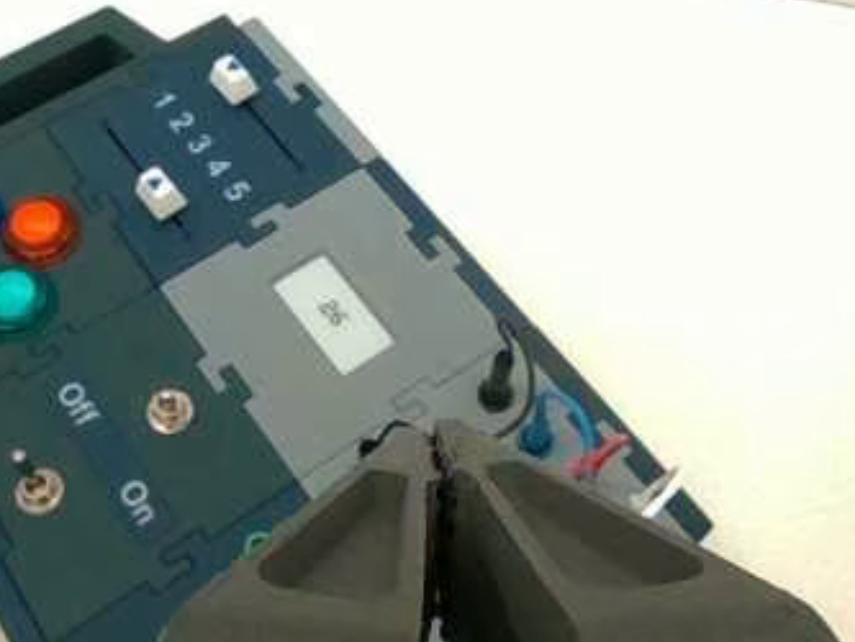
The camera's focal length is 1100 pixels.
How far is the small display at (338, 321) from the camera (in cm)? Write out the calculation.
Physical span ≈ 4.9 cm
Edges: (296, 268), (369, 361)
Span in pixels = √((369 − 296)² + (361 − 268)²) = 118 px
Distance from the camera = focal length × physical span ÷ span in pixels = 1100 × 4.9 ÷ 118 = 45.7 cm
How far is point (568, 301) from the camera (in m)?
0.524
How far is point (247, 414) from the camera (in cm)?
40.5
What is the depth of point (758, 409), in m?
0.494
